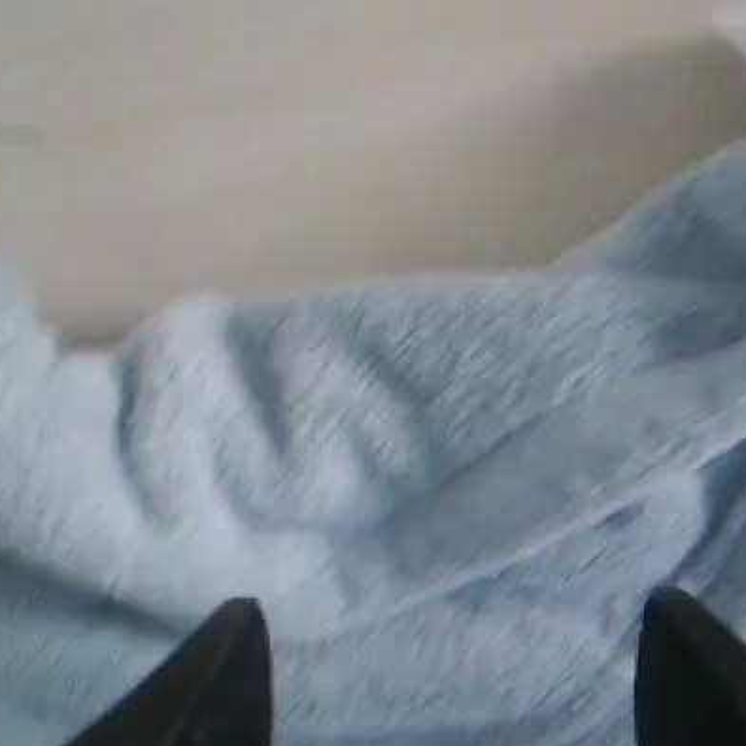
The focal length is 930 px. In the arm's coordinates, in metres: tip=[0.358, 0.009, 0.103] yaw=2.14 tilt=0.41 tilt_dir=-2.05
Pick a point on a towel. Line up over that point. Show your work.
Towel: pixel (452, 471)
Where the gripper would land: (523, 559)
Error right in the picture ≈ -0.016 m
Error up in the picture ≈ 0.018 m
Picture right, in the arm's axes = (cos(yaw), sin(yaw)) = (cos(2.14), sin(2.14)) = (-0.539, 0.842)
Picture up, in the arm's axes = (-sin(yaw), cos(yaw)) = (-0.842, -0.539)
Move = error right × picture right + error up × picture up = -0.016 × (-0.539, 0.842) + 0.018 × (-0.842, -0.539) = (-0.007, -0.023) m
Target = tip + move = (0.358, 0.009) + (-0.007, -0.023) = (0.351, -0.014) m
Length of the move = √((-0.007)² + (-0.023)²) = 0.024 m
Lined up before moving (within 0.02 m)? 0.024 ≥ 0.02, so no
